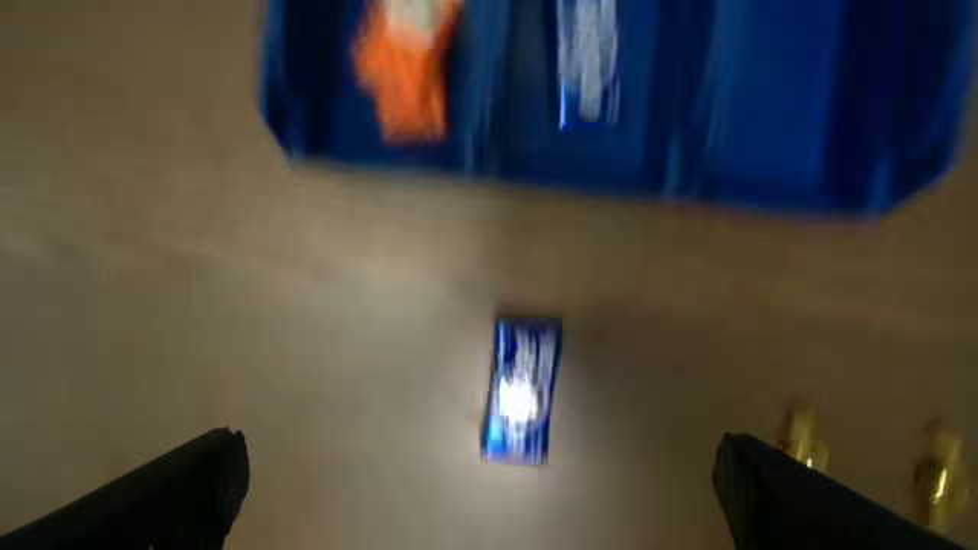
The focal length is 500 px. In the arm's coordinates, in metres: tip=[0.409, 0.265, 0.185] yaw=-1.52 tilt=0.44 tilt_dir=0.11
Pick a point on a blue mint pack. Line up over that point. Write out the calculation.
Blue mint pack: at (527, 335)
Going straight down, the gripper lands at: (500, 314)
Gap right in the image ≈ 0.015 m
Gap up in the image ≈ -0.008 m
Image right, in the arm's axes = (cos(yaw), sin(yaw)) = (cos(-1.52), sin(-1.52)) = (0.051, -0.999)
Image up, in the arm's axes = (-sin(yaw), cos(yaw)) = (0.999, 0.051)
Move = gap right * image right + gap up * image up = 0.015 * (0.051, -0.999) + (-0.008) * (0.999, 0.051) = (-0.007, -0.015) m
Goal = tip + move = (0.409, 0.265) + (-0.007, -0.015) = (0.402, 0.250) m
Distance to move = sqrt((-0.007)^2 + (-0.015)^2) = 0.017 m
Lined up before the move (within 0.02 m)? 0.017 < 0.02, so yes
